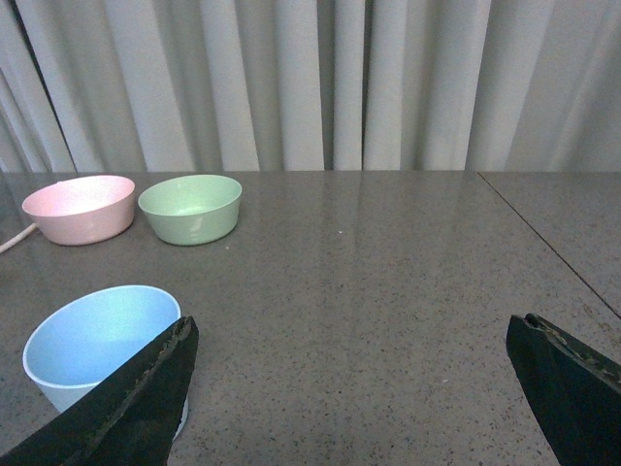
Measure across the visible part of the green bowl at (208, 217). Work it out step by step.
True size ≈ 10.1 cm
Edge pixels: (146, 215), (239, 204)
Size in the image = √((239 − 146)² + (215 − 204)²) = 94 px
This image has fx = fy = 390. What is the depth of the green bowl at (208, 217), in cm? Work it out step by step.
Depth = focal length × true size ÷ size in the image = 390 × 10.1 ÷ 94 = 41.9 cm
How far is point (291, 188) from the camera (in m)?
0.58
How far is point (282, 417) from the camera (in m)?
0.25
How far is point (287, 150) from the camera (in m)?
0.64
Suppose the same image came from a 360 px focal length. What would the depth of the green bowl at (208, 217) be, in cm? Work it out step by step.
Depth = focal length × true size ÷ size in the image = 360 × 10.1 ÷ 94 = 38.7 cm
